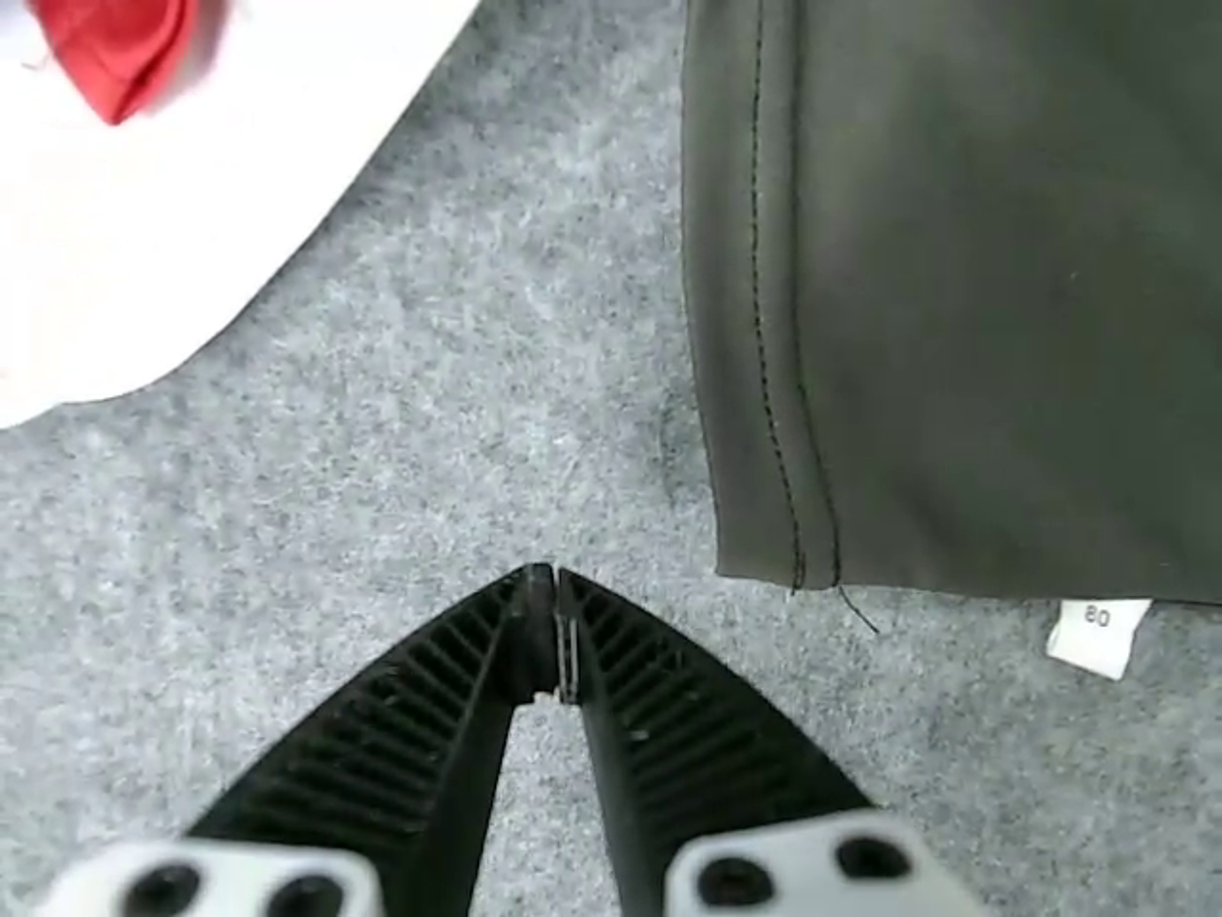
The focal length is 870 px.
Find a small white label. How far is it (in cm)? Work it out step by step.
Location: (1098, 635)
Edge pixels: (1061, 613), (1132, 641)
Apparent size = sqrt((1132 - 1061)**2 + (641 - 613)**2) = 76 px
True size ~ 1.5 cm
Distance = focal length * true size / apparent size = 870 * 1.5 / 76 = 17.2 cm
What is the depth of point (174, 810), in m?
0.177
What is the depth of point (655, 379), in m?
0.155
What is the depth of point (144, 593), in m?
0.166
